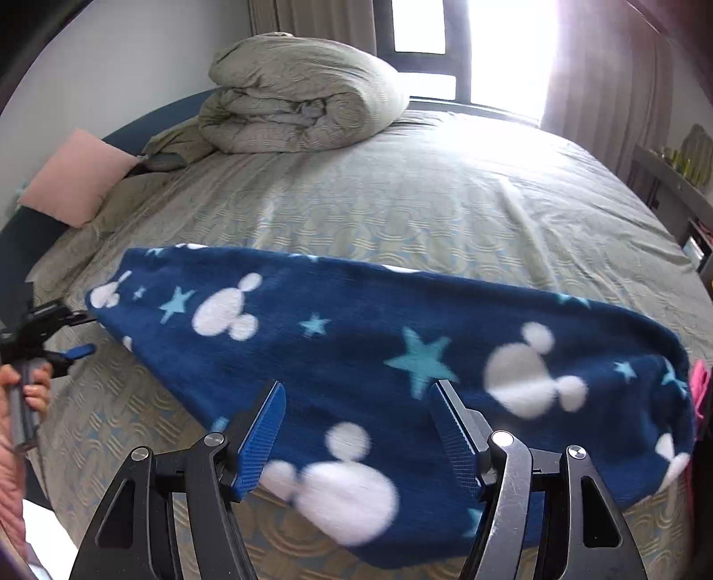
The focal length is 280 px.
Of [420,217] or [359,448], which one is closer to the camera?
[359,448]

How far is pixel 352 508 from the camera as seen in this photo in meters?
0.132

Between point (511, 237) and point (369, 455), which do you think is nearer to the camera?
point (369, 455)

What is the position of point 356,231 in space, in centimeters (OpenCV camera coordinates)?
(-0.2, -10.8, 36.9)

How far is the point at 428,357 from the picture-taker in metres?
0.207

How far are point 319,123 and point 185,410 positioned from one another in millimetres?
709

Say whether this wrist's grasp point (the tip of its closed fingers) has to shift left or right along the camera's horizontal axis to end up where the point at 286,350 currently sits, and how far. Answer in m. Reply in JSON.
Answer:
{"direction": "left", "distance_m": 0.062}

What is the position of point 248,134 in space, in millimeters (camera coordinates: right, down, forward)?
(-349, -563, 696)

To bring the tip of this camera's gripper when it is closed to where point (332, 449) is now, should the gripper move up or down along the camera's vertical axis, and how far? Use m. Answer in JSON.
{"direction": "down", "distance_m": 0.056}

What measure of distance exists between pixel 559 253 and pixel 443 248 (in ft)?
0.592

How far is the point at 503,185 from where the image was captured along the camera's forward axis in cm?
44.7

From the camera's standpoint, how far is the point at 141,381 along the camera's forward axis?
0.783 feet

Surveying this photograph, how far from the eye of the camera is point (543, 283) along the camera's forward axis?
0.895 feet

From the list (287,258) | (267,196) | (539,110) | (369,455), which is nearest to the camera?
(369,455)

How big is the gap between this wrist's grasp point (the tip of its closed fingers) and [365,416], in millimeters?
67

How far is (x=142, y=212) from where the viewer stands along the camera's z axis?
57.1cm

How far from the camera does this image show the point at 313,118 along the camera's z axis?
0.611 m

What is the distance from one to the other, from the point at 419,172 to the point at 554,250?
0.305 metres

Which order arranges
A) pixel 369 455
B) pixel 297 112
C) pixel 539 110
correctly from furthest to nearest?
1. pixel 539 110
2. pixel 297 112
3. pixel 369 455

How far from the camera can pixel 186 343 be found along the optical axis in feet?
0.796

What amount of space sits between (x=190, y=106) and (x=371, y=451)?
1593mm

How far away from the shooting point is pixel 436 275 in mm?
253

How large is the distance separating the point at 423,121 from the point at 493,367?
3.354ft

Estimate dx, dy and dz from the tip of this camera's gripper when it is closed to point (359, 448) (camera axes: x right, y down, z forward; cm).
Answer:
(0.0, 5.5, 3.7)

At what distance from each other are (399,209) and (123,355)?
0.455m

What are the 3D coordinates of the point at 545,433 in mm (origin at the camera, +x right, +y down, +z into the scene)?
(135, 88, 149)

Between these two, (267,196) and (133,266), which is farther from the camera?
(267,196)
